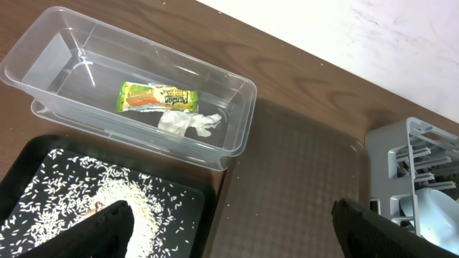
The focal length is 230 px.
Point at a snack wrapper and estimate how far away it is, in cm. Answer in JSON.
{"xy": [152, 97], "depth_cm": 40.9}
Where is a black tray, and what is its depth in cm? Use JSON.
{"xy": [44, 143], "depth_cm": 34.4}
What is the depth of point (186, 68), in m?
0.387
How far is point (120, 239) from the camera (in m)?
0.093
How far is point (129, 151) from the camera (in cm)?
38.0
